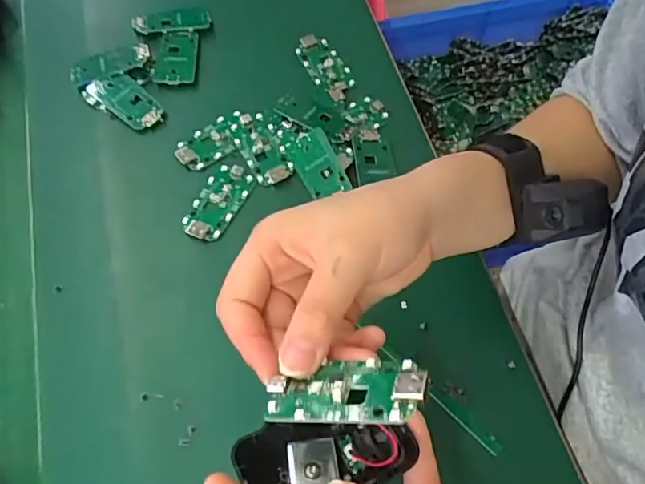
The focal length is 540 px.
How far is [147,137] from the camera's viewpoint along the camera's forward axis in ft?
1.39

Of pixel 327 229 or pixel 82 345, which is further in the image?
pixel 82 345

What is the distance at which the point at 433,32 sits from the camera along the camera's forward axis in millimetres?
849

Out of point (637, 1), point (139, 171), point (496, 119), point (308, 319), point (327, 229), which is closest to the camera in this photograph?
point (308, 319)

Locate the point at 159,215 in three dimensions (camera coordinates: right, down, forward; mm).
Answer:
(-113, -19, 386)

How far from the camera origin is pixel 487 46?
885 mm

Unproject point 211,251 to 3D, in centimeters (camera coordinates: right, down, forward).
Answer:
(-7.6, 0.6, 38.1)

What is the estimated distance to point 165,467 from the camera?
12.85 inches

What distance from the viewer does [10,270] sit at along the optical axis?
0.38 metres

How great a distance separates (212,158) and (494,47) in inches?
25.65

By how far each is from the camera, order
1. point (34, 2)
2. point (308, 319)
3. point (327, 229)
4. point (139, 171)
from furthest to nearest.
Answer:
1. point (34, 2)
2. point (139, 171)
3. point (327, 229)
4. point (308, 319)

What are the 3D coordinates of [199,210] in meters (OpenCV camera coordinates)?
(-0.087, -0.023, 0.395)

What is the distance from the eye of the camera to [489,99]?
86.5 centimetres

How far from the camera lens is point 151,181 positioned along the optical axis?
1.310ft

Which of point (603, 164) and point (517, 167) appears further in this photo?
point (603, 164)

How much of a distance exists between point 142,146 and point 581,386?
35.5 centimetres

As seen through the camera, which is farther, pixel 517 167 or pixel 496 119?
pixel 496 119

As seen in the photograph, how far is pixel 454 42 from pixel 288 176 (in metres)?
0.60

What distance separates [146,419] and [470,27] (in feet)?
2.53

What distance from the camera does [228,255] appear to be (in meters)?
0.38

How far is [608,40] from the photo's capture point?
1.094 feet

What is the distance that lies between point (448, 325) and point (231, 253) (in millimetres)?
155

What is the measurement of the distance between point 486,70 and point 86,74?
0.65 meters
